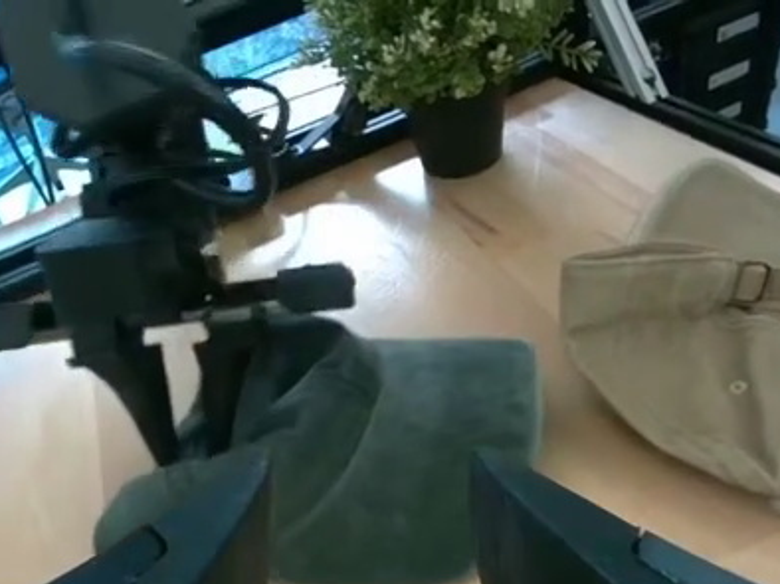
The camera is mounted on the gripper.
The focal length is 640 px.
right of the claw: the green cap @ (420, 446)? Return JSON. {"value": true}
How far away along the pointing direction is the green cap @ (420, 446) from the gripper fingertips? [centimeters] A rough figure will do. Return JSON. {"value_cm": 18}
